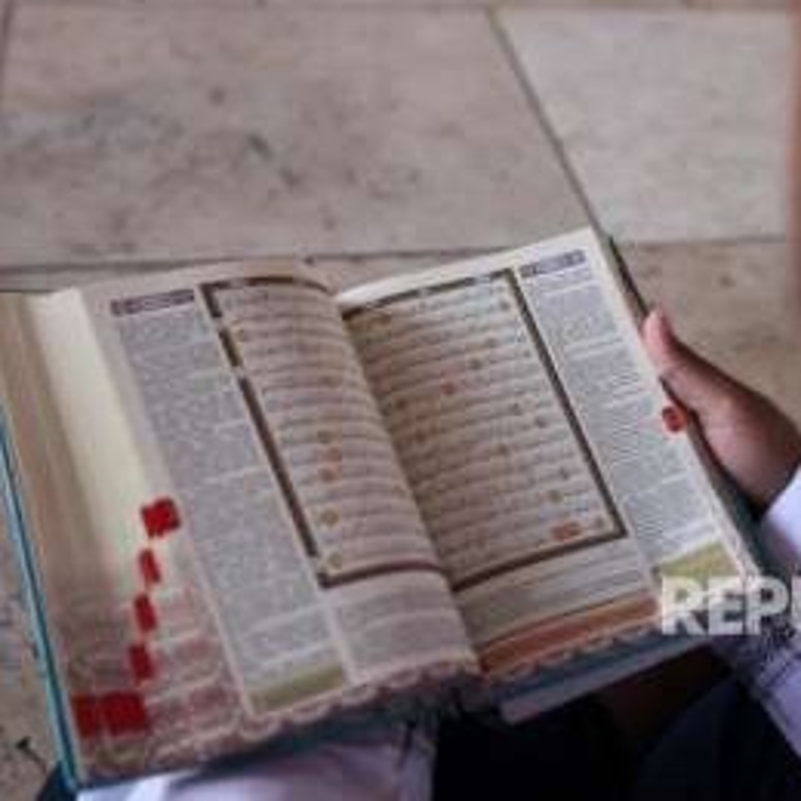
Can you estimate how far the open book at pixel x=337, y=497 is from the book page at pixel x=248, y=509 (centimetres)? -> 4.0
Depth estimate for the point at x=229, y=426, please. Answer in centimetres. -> 96.2
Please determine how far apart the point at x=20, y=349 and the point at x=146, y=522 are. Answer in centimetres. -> 10.6
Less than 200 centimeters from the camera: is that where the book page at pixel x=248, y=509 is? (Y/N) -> Y
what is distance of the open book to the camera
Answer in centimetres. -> 95.6
